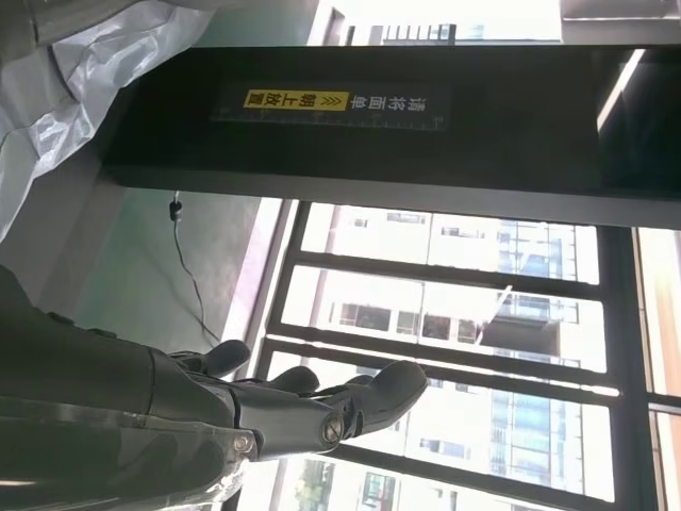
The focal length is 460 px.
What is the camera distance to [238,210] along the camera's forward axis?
0.756 meters

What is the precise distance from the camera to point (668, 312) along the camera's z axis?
2343mm

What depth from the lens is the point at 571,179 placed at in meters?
0.327

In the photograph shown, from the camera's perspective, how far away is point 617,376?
7.844ft

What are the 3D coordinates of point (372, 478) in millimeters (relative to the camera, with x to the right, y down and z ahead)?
(165, 1159, 2377)

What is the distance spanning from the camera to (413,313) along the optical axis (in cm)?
269.1

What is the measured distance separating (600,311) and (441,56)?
2.554m

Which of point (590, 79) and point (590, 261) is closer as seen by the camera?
point (590, 79)

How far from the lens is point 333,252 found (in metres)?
2.888

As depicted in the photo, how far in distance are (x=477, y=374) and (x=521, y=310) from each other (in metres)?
0.439

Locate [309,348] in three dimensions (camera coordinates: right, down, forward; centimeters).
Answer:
(-18.9, 54.8, 268.2)

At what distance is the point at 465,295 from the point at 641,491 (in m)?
1.185

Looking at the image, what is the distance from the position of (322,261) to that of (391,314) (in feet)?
1.766

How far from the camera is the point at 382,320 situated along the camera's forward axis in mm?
2694

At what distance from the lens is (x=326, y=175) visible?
1.144ft

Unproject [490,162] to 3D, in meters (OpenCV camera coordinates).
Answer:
(0.106, -0.067, 0.338)

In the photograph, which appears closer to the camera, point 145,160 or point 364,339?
point 145,160

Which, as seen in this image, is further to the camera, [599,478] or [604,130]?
[599,478]

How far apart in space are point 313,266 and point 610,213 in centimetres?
256.3

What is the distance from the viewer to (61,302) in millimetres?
356

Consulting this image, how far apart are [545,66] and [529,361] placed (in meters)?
2.406
